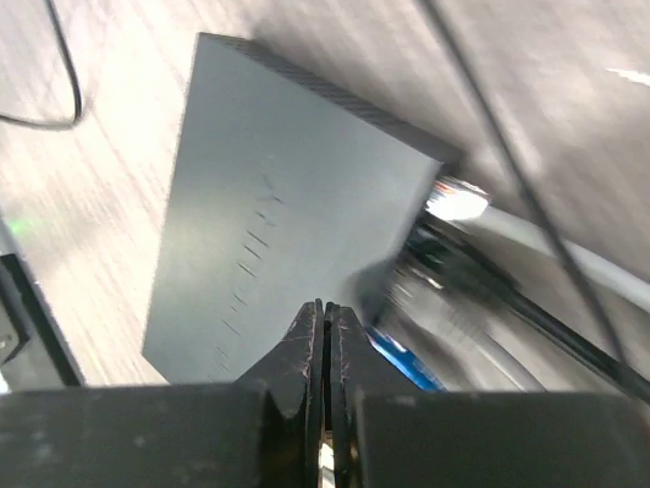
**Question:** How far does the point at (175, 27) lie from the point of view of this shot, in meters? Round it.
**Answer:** ~0.21 m.

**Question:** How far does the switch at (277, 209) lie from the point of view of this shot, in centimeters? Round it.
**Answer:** ~16 cm.

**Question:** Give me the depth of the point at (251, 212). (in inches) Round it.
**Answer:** ~7 in.

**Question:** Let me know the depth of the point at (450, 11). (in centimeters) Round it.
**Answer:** ~14 cm.

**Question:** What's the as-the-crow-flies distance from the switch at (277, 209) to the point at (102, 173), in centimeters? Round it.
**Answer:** ~15 cm.

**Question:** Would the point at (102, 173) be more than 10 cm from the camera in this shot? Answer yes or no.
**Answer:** Yes.

